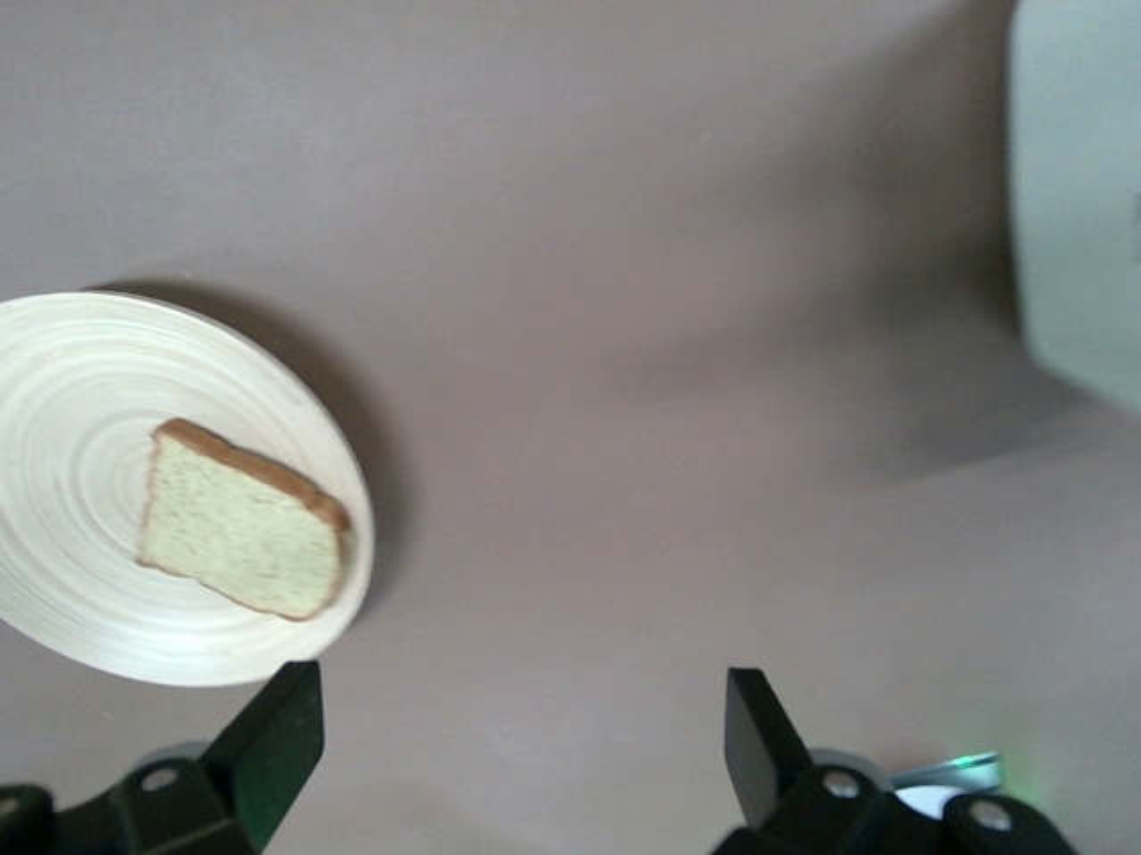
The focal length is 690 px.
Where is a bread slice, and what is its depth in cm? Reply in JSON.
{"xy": [239, 524], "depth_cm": 45.9}
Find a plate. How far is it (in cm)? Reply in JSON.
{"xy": [100, 366], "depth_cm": 43.4}
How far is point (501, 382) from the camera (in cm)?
45.7
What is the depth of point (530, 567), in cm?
51.6
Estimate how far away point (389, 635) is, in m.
0.54
